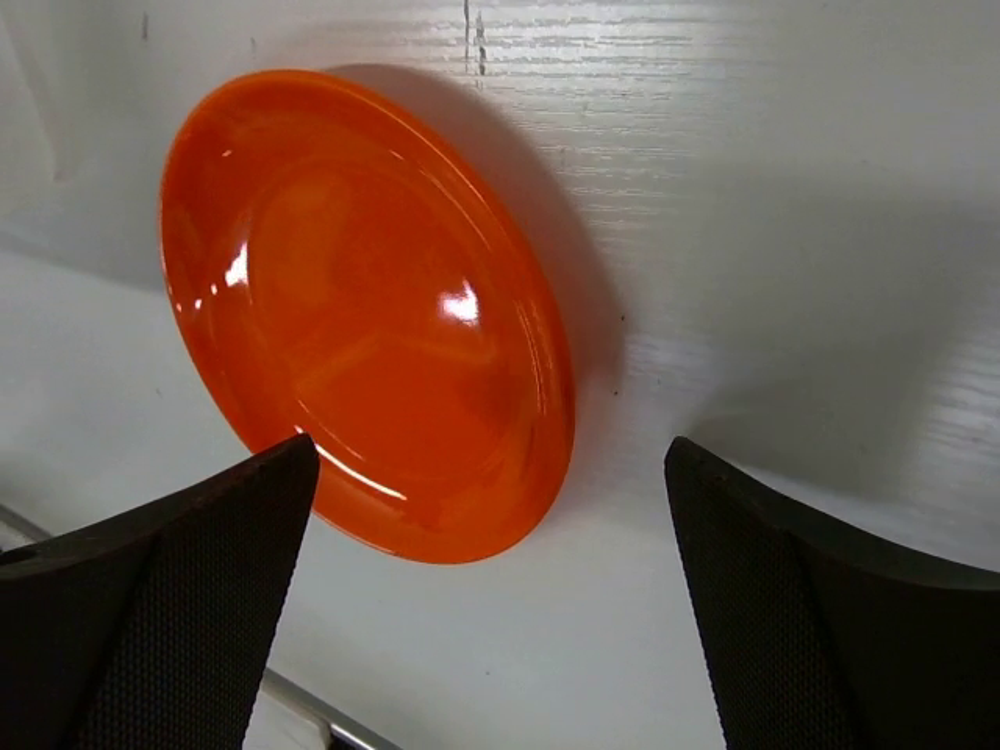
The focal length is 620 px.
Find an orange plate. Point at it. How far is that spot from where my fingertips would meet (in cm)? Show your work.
Where the fingertips would meet: pixel (489, 449), depth: about 14.9 cm
Orange plate: pixel (360, 289), depth: about 17.8 cm
Forward = object depth - fingertip depth = 17.8 - 14.9 = 2.9 cm
Right of the fingertips: about -3.9 cm
Down from the fingertips: about -4.2 cm
Straight-line distance = sqrt(forward^2 + right^2 + down^2) = sqrt(2.9^2 + (-3.9)^2 + (-4.2)^2) = 6.4 cm
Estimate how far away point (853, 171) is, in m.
0.109
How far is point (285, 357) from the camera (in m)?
0.208
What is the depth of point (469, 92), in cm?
14.0
